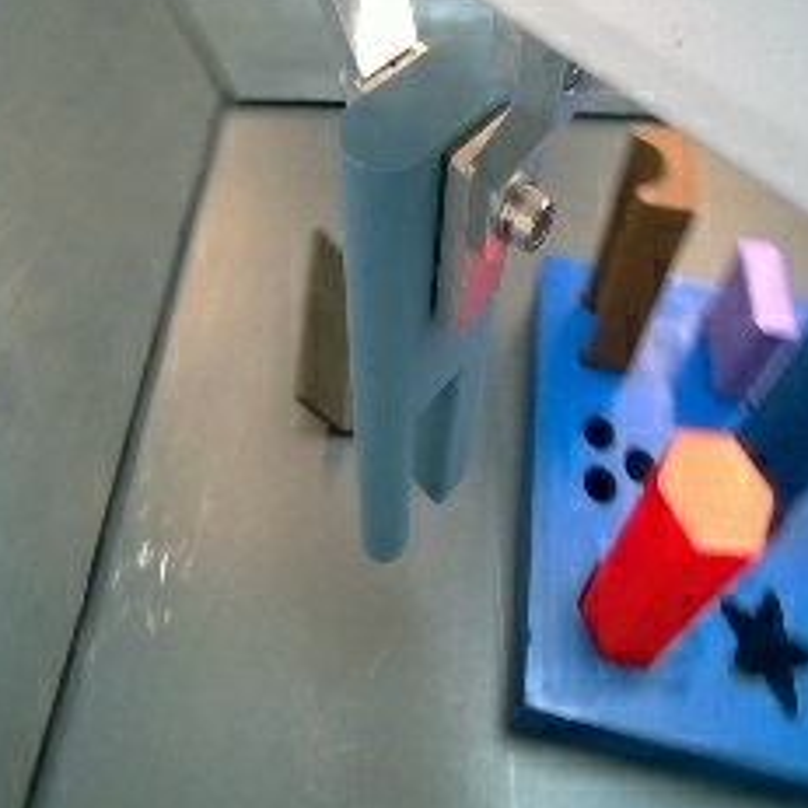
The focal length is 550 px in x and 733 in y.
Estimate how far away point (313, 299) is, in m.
0.39
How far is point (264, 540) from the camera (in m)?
0.35
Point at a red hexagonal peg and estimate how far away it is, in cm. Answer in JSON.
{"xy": [701, 515], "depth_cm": 19.0}
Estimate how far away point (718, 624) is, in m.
0.27
